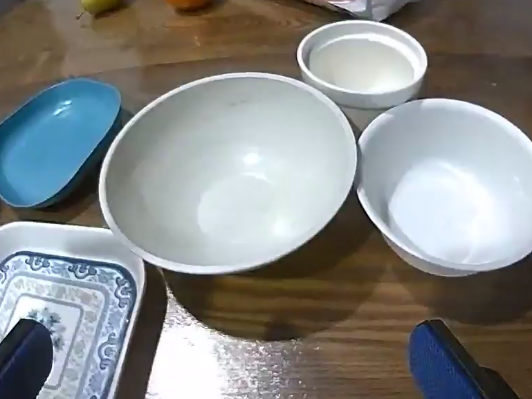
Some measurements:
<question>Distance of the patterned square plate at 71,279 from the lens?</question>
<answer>The patterned square plate at 71,279 sits about 26.6 centimetres away.</answer>
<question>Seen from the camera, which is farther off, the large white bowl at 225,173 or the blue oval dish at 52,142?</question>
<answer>My answer is the blue oval dish.</answer>
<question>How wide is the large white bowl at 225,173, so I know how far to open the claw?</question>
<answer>Somewhere near 14.2 centimetres.</answer>
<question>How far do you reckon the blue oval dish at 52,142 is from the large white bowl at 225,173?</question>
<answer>That's roughly 17.5 centimetres.</answer>
